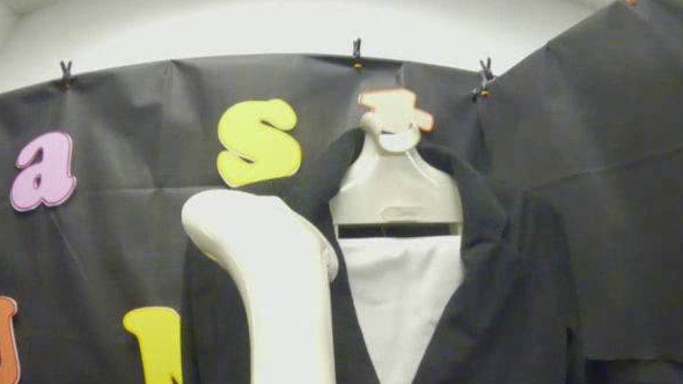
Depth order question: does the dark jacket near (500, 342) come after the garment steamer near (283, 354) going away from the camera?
Yes.
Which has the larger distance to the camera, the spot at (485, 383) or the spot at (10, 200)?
The spot at (10, 200) lies farther out.
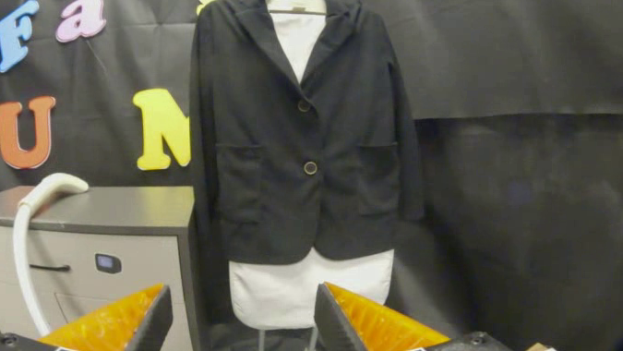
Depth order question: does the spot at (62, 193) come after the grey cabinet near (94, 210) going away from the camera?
Yes.
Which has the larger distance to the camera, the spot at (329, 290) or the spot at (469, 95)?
The spot at (469, 95) lies farther out.
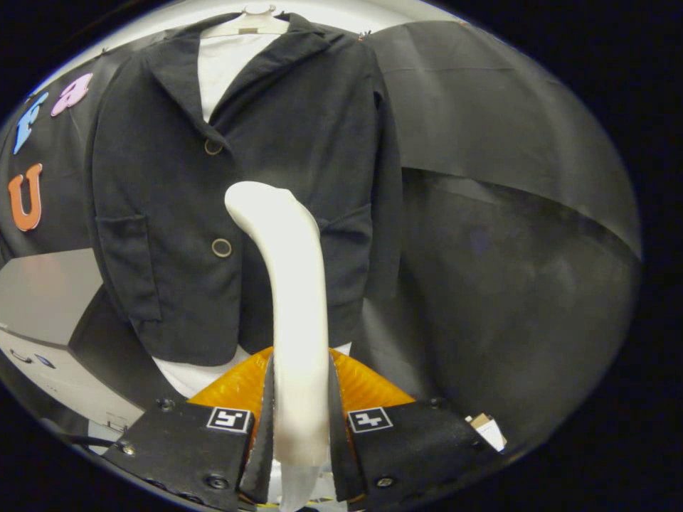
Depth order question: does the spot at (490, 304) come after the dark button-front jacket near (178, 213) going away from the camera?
Yes.
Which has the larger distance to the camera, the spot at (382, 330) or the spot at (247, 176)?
The spot at (382, 330) lies farther out.
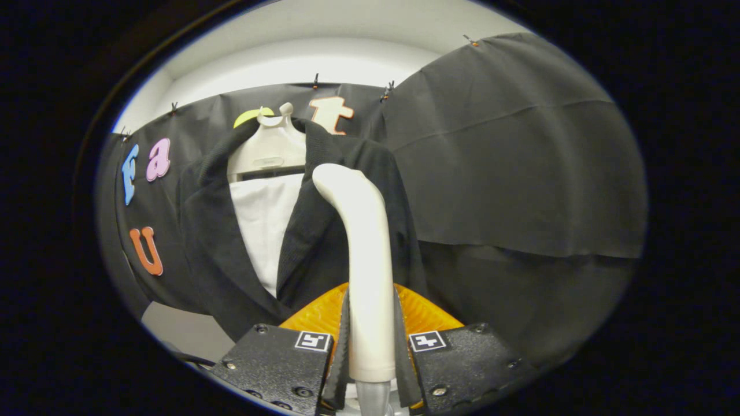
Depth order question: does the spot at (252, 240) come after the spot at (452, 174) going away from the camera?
No.
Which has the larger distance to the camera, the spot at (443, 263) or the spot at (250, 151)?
The spot at (443, 263) lies farther out.
